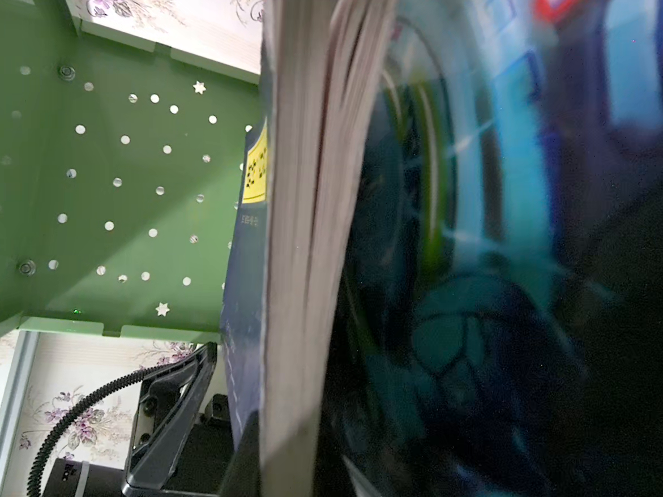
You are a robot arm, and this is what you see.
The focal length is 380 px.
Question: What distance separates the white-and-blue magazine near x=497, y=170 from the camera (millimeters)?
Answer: Roughly 72mm from the viewpoint.

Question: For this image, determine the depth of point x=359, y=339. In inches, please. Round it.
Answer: 5in, roughly.

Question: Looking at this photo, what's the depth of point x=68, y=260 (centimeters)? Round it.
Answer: Point x=68, y=260 sits about 24cm away.

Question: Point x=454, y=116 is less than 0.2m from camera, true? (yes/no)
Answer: yes

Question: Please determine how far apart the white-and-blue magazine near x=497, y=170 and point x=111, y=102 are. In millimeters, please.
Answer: The distance is about 277mm.

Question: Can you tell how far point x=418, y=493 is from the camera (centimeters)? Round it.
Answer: Estimated at 9cm.

